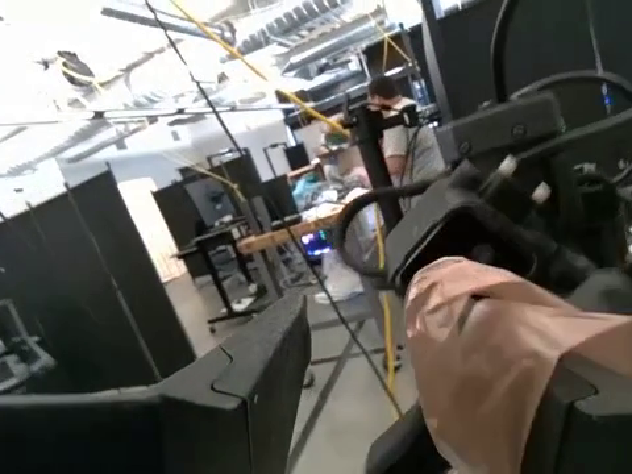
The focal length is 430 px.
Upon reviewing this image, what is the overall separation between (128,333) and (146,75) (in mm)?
3026

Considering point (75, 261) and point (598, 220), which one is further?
point (75, 261)

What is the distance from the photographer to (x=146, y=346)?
3.447m

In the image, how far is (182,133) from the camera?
5505mm

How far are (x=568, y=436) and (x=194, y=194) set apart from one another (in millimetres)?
4058

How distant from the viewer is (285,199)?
259.9 centimetres

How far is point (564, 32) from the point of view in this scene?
1.851 m

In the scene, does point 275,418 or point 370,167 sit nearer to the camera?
point 275,418

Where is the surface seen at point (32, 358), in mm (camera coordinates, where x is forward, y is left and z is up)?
(3677, 2357, -1016)

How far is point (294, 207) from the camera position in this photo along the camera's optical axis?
2.573m

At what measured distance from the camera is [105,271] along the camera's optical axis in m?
3.366

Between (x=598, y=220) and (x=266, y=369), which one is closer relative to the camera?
(x=266, y=369)

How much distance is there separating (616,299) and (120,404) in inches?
5.22

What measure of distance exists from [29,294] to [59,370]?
0.708 meters

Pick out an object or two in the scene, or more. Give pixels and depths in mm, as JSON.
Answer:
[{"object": "brown paper scrap", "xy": [514, 349], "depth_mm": 74}]

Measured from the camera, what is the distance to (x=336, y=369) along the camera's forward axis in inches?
109.52

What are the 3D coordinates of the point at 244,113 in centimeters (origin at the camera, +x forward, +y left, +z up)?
(574.3, 94.3, 163.1)

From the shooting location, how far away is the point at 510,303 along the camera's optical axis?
0.270 ft
